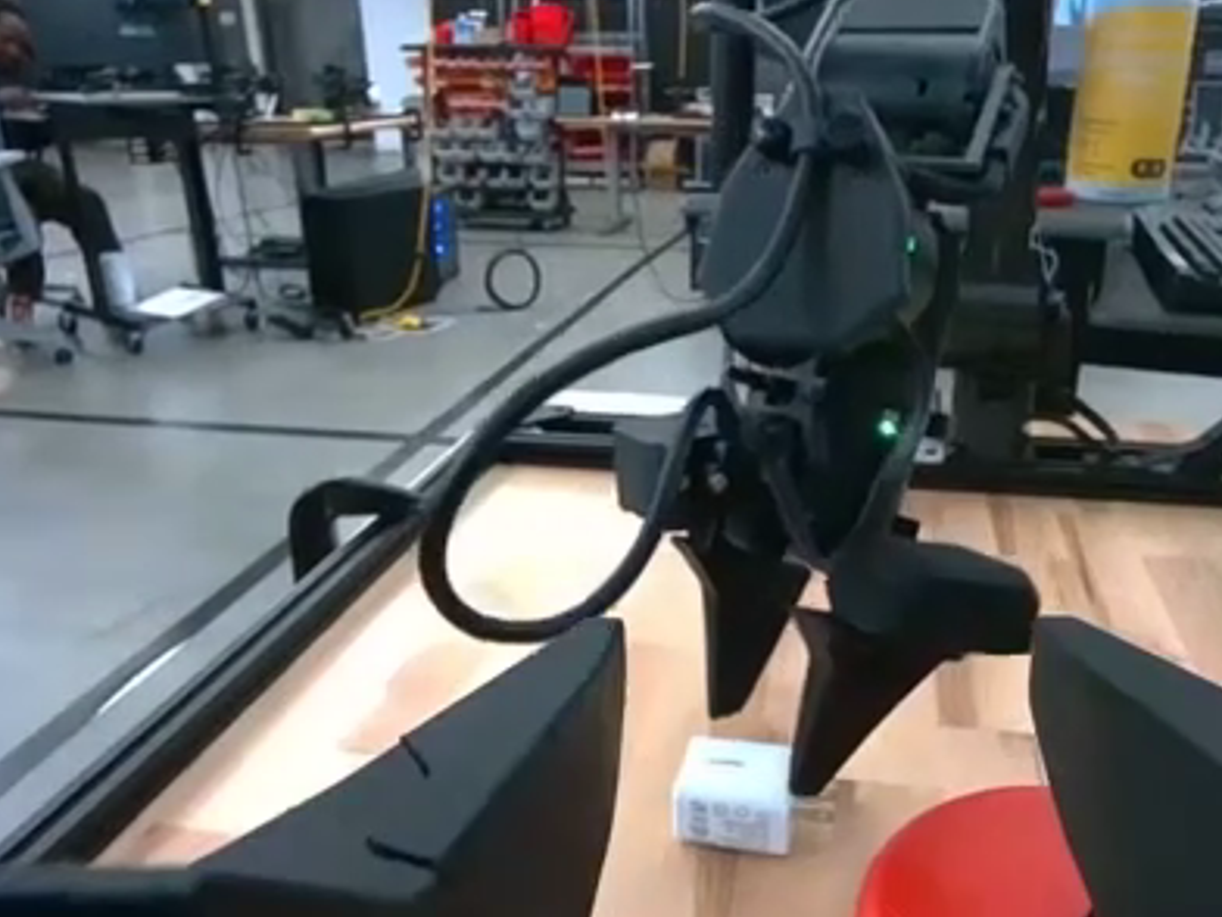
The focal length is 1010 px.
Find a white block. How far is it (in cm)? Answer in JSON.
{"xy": [731, 784], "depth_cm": 37.2}
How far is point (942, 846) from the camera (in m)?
0.34
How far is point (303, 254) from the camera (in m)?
4.30
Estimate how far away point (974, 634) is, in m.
0.31
